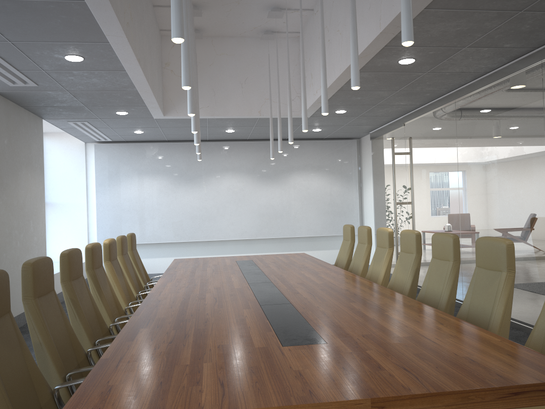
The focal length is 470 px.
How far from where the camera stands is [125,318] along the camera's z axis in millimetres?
5158

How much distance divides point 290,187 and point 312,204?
0.71 metres

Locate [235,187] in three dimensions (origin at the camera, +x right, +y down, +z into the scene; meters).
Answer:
(-0.93, -0.42, 11.92)

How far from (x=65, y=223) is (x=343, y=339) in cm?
1028

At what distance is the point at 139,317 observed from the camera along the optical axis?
3.63 m

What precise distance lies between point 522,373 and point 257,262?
203 inches

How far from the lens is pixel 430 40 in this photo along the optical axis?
5.24 metres

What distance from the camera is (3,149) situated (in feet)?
22.8

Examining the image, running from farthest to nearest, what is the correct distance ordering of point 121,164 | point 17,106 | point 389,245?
point 121,164, point 17,106, point 389,245

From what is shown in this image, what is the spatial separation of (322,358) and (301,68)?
410 cm

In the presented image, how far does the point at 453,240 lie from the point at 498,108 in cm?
303

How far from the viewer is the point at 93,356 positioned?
12.6 ft

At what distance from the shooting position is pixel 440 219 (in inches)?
324

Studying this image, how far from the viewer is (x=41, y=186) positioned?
848 centimetres

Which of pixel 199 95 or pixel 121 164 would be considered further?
pixel 121 164

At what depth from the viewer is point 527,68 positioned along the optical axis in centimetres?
589

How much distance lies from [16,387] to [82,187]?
975cm

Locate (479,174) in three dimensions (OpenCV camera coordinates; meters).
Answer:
(3.07, -0.44, 7.02)

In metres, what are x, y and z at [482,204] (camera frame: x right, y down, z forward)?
(3.09, 0.00, 6.96)

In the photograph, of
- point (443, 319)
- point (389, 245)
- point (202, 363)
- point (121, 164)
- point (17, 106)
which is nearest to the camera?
point (202, 363)

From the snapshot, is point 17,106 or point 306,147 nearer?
point 17,106

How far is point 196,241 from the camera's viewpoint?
11964 mm

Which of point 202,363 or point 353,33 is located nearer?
point 202,363
